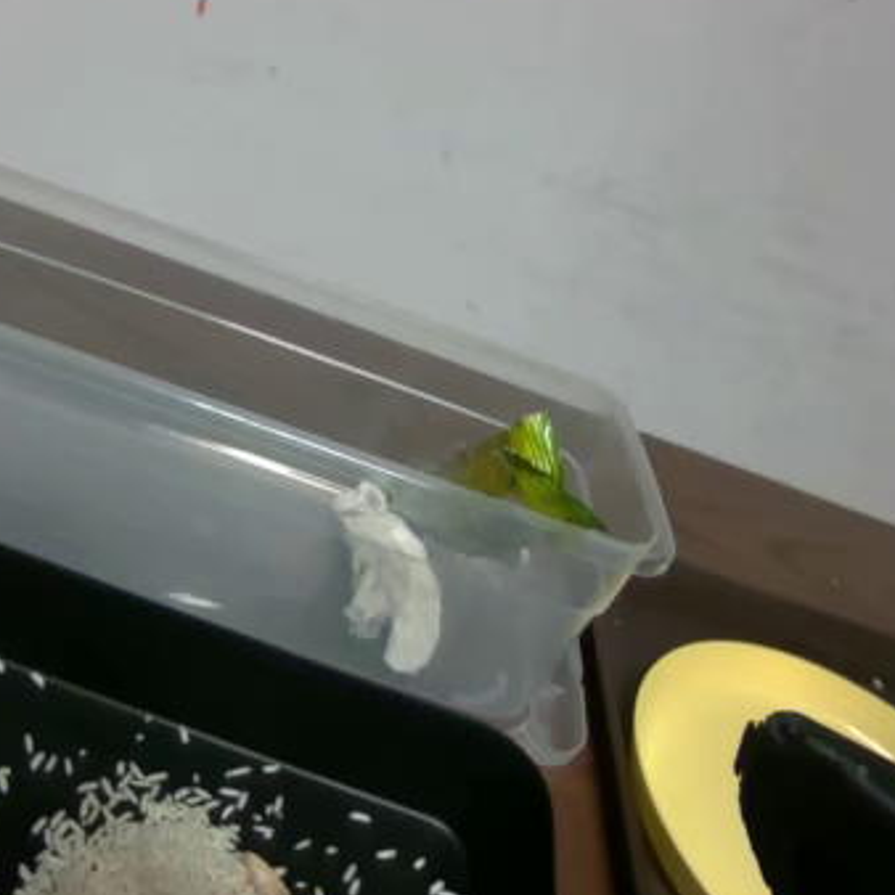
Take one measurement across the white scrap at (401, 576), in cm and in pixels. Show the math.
True span: about 2.7 cm
Edge pixels: (352, 582), (431, 573)
Apparent span = sqrt((431 - 352)^2 + (582 - 573)^2) = 80 px
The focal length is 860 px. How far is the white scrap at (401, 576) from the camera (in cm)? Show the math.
Depth = focal length * true span / apparent span = 860 * 2.7 / 80 = 29.0 cm
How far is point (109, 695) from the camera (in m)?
0.284
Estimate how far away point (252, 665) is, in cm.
27.3
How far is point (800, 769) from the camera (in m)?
0.082
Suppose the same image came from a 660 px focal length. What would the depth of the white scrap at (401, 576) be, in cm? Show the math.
Depth = focal length * true span / apparent span = 660 * 2.7 / 80 = 22.3 cm
